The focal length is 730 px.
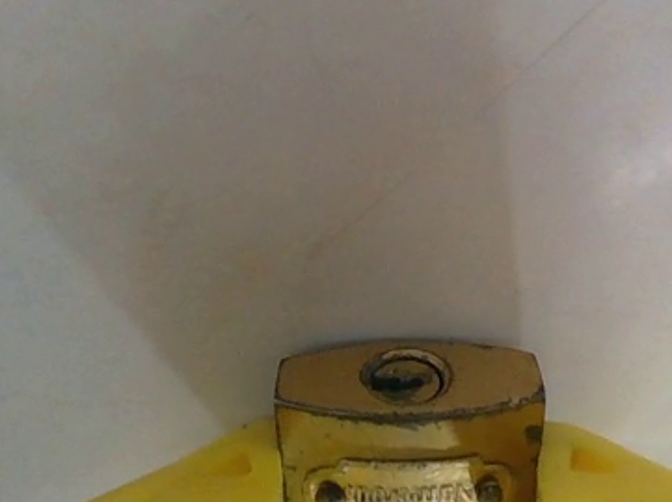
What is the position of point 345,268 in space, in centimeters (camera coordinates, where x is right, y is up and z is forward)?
(0.1, -0.2, 8.4)

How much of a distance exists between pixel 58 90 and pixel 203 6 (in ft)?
0.056

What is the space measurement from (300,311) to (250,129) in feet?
0.075

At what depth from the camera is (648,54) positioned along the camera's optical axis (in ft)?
0.233

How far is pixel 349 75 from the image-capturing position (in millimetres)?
73

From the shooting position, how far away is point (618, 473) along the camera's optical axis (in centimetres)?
7.7

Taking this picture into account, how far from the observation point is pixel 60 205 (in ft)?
0.263

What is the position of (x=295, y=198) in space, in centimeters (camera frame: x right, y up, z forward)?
(-0.4, 0.6, 7.9)

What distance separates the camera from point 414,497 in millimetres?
81

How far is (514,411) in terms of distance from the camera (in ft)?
0.259

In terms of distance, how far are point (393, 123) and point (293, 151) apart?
0.036 feet

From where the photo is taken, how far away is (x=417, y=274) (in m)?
0.084

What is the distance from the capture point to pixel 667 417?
0.311 feet

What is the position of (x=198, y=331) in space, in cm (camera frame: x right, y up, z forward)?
(-1.6, -0.9, 8.8)

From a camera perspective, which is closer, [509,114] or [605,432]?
[509,114]

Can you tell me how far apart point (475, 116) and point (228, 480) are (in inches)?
1.83

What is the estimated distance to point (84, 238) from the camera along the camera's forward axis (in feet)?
0.269

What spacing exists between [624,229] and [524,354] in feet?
0.063
